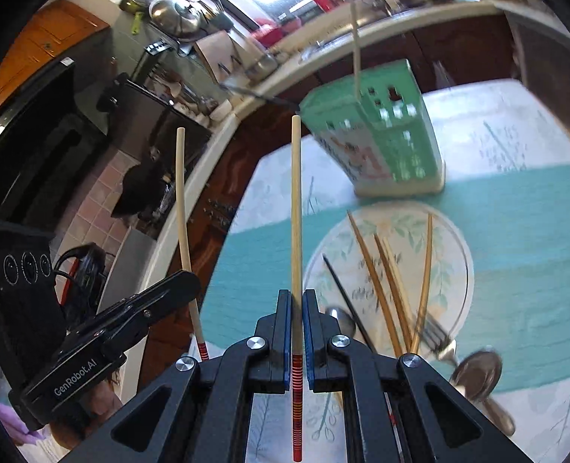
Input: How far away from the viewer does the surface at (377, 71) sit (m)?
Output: 0.206 m
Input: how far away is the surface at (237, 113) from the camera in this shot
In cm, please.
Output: 100.0 cm
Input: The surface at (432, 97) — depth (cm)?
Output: 34.0 cm
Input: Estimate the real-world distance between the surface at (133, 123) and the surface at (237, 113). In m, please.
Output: 0.663 m
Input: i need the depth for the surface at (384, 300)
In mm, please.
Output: 212 mm
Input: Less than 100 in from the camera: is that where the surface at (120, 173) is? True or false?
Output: True
